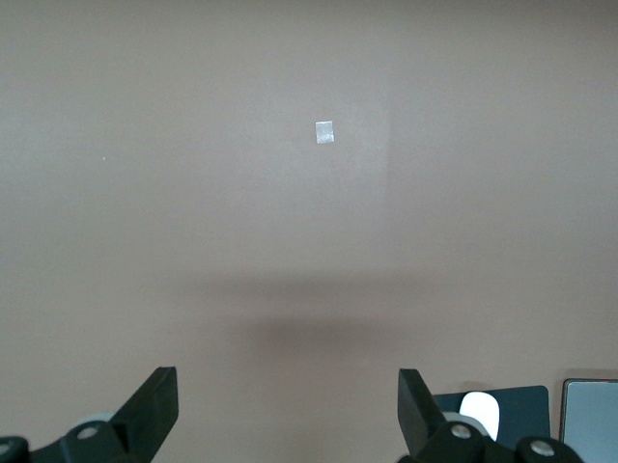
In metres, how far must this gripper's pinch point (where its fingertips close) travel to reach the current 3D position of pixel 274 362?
0.428

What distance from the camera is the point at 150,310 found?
0.567 meters

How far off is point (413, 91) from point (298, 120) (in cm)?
16.6

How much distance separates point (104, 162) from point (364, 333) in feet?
1.509

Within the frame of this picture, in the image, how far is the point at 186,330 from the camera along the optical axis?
1.863 ft

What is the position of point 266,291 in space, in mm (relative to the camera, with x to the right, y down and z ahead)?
(-67, 84, 558)

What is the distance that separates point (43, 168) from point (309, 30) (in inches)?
17.20

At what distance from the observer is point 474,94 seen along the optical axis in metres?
0.520

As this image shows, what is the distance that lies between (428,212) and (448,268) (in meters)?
0.088

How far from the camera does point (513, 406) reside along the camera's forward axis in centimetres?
56.0

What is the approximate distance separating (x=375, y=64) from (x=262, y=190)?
0.238 meters

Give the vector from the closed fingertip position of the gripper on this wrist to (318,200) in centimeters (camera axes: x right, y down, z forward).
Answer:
(1.9, -11.4, 37.9)

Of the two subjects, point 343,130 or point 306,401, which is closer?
point 343,130

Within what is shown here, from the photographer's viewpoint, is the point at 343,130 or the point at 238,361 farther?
the point at 238,361

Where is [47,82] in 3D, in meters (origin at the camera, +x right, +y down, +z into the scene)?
(-0.382, -0.222, 0.536)

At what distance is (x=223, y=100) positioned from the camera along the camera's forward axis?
532 mm

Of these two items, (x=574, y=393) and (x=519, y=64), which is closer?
(x=519, y=64)

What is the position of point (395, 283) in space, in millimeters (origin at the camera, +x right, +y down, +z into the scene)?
(123, 70, 552)

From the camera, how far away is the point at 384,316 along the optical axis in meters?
0.557

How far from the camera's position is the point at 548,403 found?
560 mm

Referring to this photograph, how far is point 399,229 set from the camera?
54.4cm

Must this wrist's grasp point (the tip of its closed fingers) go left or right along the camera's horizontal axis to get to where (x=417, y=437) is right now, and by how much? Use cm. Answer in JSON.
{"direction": "right", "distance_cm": 4.5}

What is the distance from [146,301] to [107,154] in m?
0.225

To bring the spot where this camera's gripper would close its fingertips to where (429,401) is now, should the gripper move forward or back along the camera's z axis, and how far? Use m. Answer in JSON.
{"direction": "back", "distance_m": 0.044}

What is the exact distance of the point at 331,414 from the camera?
0.575 metres
